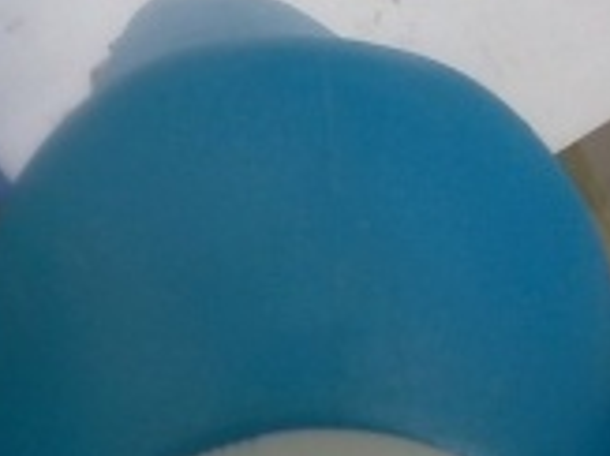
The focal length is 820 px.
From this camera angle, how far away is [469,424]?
0.229ft

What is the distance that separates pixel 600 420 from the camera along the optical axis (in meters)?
0.080

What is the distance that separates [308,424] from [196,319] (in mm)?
12

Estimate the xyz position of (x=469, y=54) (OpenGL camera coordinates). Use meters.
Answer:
(0.084, 0.092, -0.451)

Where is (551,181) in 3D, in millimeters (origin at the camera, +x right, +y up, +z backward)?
(23, 5, -84)

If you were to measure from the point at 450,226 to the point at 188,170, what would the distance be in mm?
23

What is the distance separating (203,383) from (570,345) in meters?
0.034

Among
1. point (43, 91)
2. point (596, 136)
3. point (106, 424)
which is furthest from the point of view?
point (596, 136)

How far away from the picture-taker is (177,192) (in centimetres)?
7.1

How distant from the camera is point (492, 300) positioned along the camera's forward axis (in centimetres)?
7.4

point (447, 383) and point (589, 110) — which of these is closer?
point (447, 383)

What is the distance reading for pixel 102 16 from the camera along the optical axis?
411 millimetres

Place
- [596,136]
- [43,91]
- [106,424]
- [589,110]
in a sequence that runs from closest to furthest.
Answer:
[106,424] → [43,91] → [589,110] → [596,136]

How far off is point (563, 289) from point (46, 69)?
38.0 centimetres

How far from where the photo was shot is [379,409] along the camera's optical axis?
67 mm

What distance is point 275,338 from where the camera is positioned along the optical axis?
6.7 centimetres

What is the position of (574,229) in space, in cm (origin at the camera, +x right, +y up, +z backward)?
(2.5, 0.0, -8.3)

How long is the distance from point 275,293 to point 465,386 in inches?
0.68

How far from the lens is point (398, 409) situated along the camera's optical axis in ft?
0.221

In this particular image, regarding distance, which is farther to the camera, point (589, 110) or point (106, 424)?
point (589, 110)

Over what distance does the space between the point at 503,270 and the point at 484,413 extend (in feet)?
0.042

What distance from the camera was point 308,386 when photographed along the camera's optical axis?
0.066m

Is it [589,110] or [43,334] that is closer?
[43,334]
